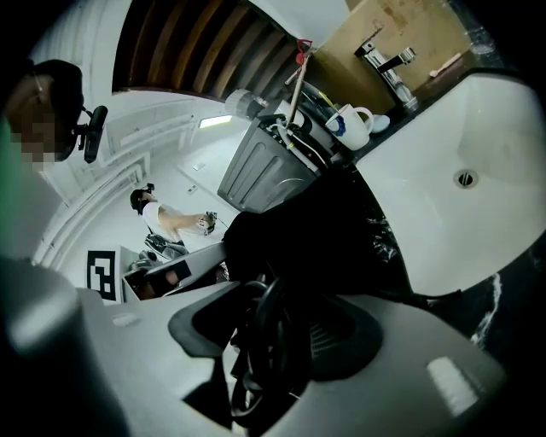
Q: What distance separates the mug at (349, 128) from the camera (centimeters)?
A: About 22.2 centimeters.
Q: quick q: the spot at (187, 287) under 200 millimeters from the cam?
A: Yes.
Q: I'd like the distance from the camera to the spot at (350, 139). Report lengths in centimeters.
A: About 24.4 centimeters.
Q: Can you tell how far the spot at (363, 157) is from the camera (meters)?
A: About 0.246 meters.
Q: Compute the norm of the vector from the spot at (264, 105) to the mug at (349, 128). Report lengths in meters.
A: About 1.399 meters.
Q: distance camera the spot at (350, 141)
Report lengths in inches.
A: About 9.7 inches.
